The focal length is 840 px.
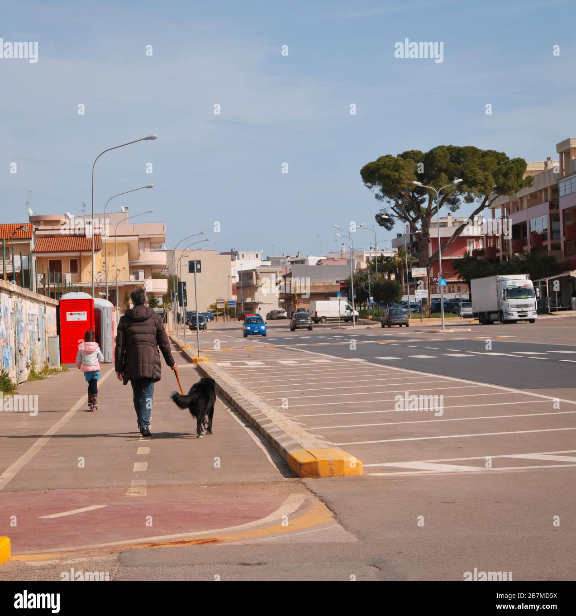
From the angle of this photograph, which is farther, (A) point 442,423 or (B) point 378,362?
(B) point 378,362

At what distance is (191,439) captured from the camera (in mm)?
11334

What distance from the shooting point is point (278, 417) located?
40.2 ft

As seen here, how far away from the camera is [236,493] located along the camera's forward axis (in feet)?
25.5

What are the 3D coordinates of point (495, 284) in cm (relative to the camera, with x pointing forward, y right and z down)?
(5782, 1427, -162)

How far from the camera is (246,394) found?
1601 centimetres

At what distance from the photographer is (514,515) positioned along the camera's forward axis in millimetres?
6401

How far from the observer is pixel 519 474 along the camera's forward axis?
8.26 metres

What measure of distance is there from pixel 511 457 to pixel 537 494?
2.15 meters

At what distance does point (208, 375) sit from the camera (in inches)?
822

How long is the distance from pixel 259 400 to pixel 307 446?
5.74 meters

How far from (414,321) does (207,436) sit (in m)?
62.7

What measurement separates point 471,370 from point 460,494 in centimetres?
1434

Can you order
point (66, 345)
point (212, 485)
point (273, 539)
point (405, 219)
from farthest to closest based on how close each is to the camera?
point (405, 219), point (66, 345), point (212, 485), point (273, 539)

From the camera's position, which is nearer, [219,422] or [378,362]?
[219,422]

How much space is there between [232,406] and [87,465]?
619 cm

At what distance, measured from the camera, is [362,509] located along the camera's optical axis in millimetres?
6812

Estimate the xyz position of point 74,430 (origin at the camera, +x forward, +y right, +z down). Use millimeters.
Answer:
(12633, -3209, 1843)

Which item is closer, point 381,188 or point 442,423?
point 442,423

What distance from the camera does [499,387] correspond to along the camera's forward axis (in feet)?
54.8

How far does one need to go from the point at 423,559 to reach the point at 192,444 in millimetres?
6109

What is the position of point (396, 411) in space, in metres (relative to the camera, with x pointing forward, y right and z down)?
(13.81, 1.78, 1.70)
